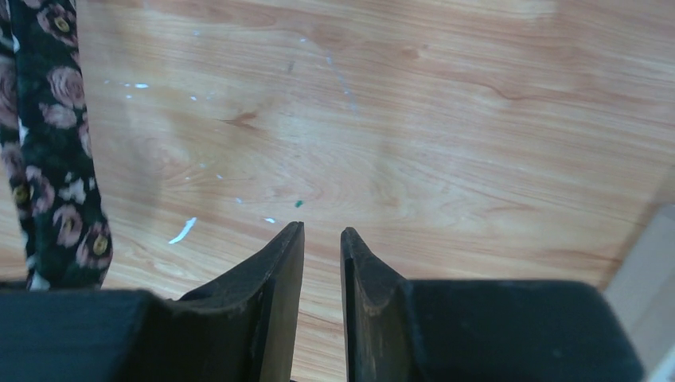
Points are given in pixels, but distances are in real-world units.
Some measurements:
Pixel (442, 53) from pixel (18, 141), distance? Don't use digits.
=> twenty-two centimetres
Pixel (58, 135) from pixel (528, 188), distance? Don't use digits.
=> twenty-six centimetres
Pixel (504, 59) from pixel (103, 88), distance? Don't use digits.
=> twenty-six centimetres
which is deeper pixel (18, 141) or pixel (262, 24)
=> pixel (262, 24)
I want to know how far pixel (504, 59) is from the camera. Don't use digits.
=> nineteen centimetres
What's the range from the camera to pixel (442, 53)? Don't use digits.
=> nineteen centimetres
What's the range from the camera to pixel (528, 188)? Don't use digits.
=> twenty centimetres
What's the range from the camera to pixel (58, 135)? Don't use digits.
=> eighteen centimetres
